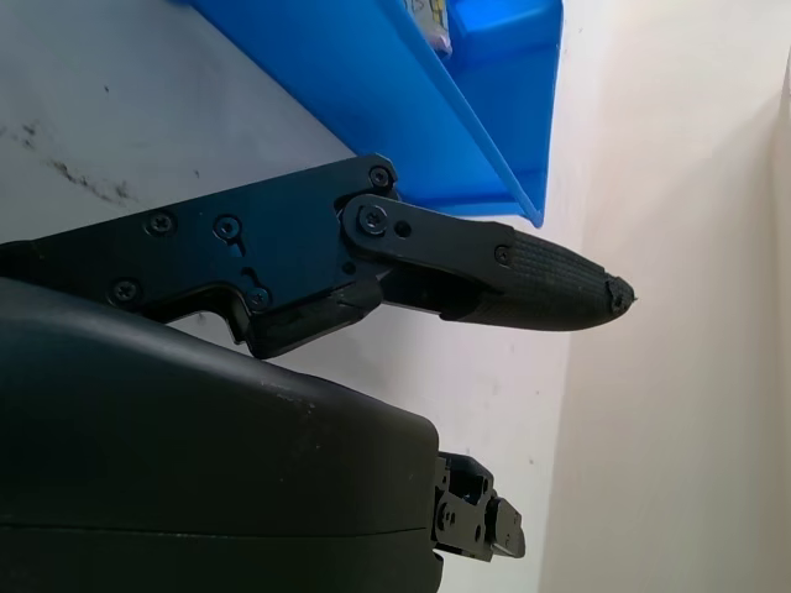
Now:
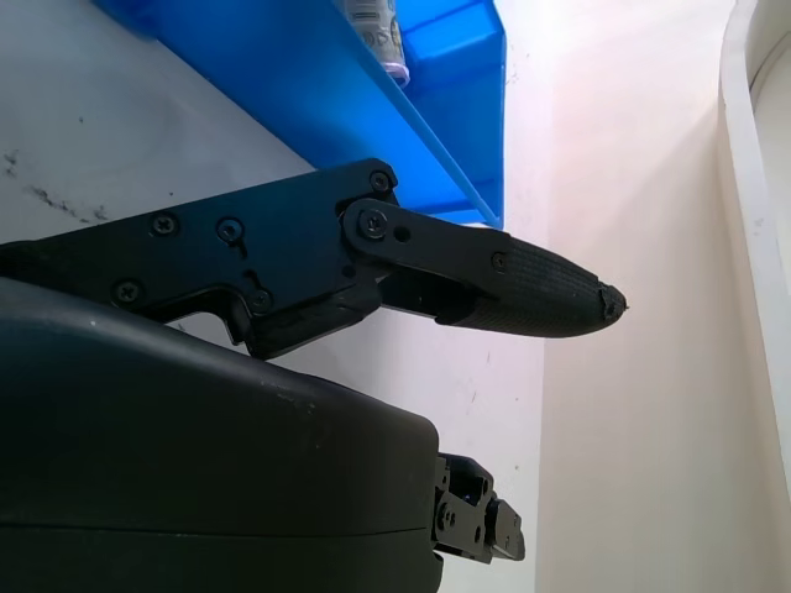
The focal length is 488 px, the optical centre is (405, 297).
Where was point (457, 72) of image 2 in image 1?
[507, 47]
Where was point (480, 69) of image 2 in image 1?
[531, 46]
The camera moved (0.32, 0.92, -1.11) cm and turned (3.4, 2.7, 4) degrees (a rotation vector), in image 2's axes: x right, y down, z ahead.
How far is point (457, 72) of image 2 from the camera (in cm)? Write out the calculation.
In image 1: (507, 47)
Lens distortion: small
Corrected for the turn = (507, 47) rotated by (-3.4, -2.7, -4) degrees = (465, 79)
Disparity in x = 465 - 457 = 8 px, too small to triangulate
Depth ≈ 31.6 cm
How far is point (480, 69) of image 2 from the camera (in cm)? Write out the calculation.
In image 1: (531, 46)
Lens distortion: small
Corrected for the turn = (531, 46) rotated by (-3.4, -2.7, -4) degrees = (488, 77)
Disparity in x = 488 - 480 = 8 px, too small to triangulate
Depth ≈ 30.8 cm
